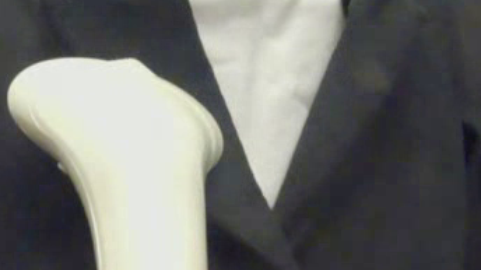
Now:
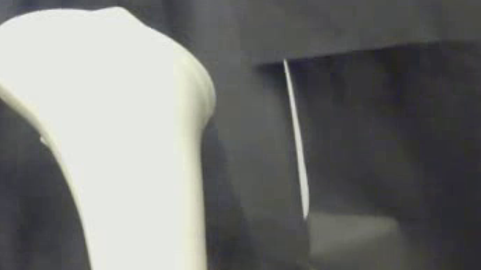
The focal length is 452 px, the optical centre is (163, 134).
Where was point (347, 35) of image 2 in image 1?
out of view
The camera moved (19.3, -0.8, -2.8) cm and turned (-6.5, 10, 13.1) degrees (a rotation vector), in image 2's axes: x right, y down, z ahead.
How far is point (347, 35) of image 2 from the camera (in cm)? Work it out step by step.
In image 1: out of view, so can't triangulate
Estimated depth ~ 67.3 cm
